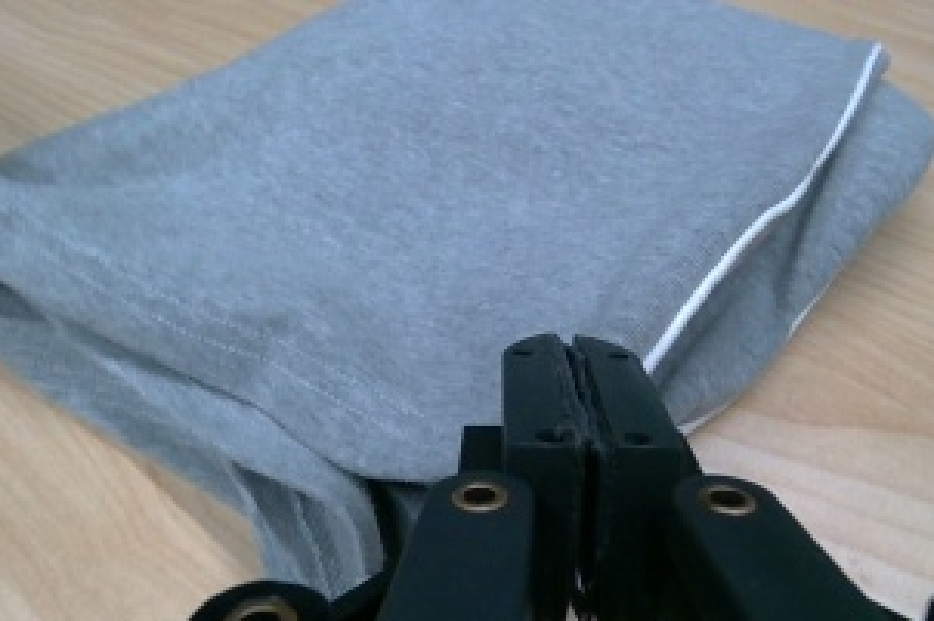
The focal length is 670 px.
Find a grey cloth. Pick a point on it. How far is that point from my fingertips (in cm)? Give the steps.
Where the fingertips would meet: at (562, 409), depth ≈ 11.2 cm
Grey cloth: at (252, 264), depth ≈ 19.5 cm
Forward = object depth − fingertip depth = 19.5 − 11.2 = 8.3 cm
Right of the fingertips ≈ -8.3 cm
Down from the fingertips ≈ -3.7 cm
Straight-line distance = √(forward² + right² + down²) = √(8.3² + (-8.3)² + (-3.7)²) = 12.3 cm
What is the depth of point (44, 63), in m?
0.30
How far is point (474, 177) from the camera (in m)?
0.22
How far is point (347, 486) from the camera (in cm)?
15.9
